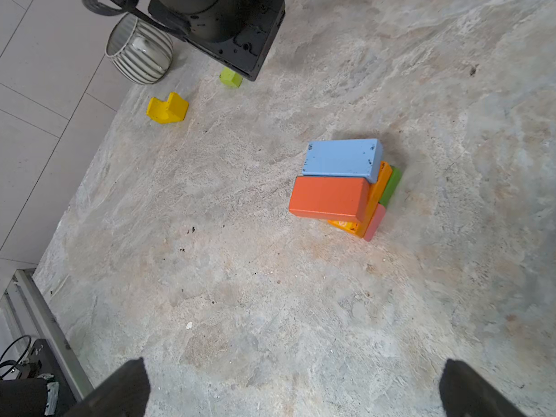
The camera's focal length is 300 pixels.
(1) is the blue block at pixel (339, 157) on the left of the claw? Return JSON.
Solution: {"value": false}
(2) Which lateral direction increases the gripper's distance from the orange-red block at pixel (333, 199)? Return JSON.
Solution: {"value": "left"}
